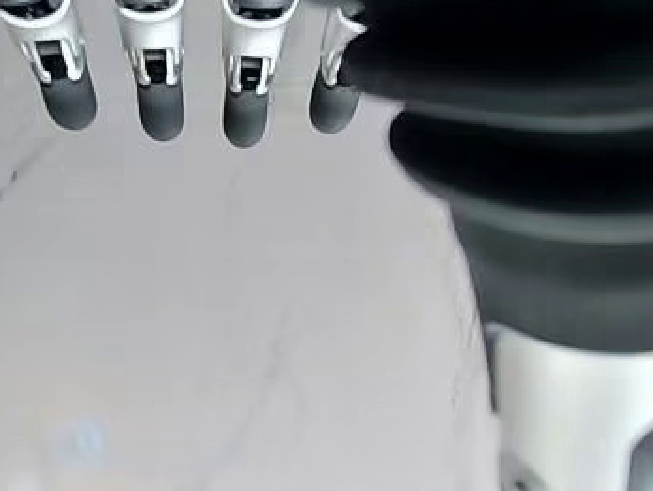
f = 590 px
Prompt: the depth at the point at 638,253, in mm?
Response: 67mm

Prompt: From where this photo was taken, how far away is the point at 364,360, in mm?
Response: 810mm

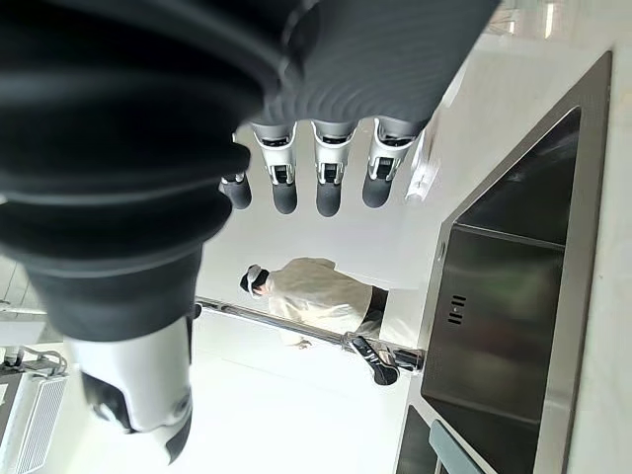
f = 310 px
Prompt: the depth at the point at 599,129, in mm?
Response: 194mm

Prompt: From where this photo was taken, how far away is the point at 567,125, in mm?
Response: 234mm

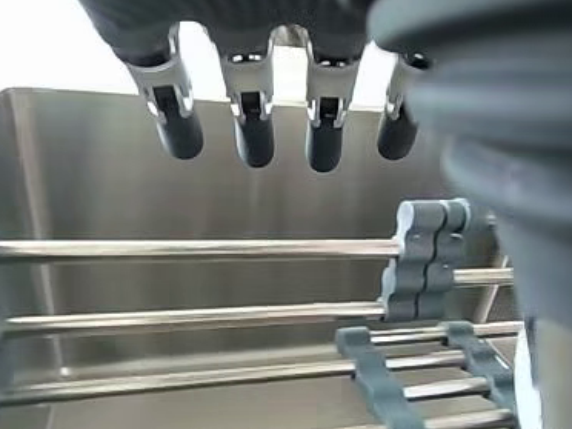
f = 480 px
Prompt: the depth at the point at 546,251, in mm?
Response: 58mm

Prompt: From where this photo was taken, how far away is the point at 374,26, in mm?
Response: 64mm

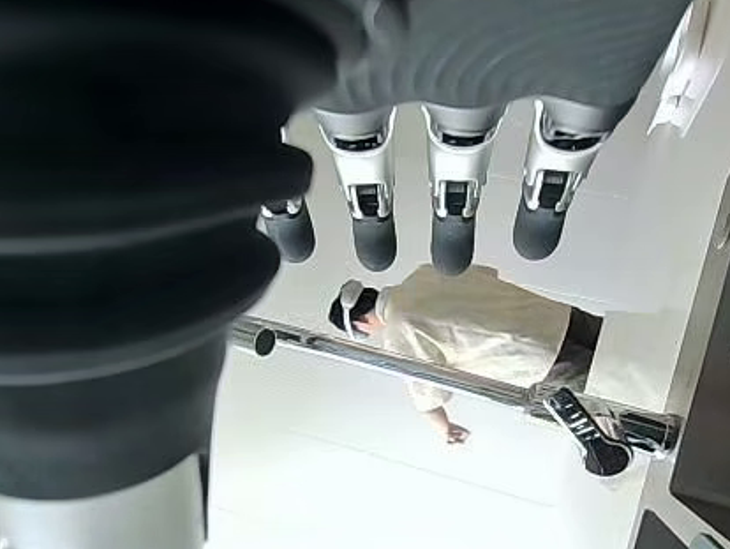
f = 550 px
Prompt: the depth at the point at 455,256, in mm?
Response: 201mm

Prompt: From where this photo was taken, how far away is the point at 630,297, in mm?
Response: 861mm

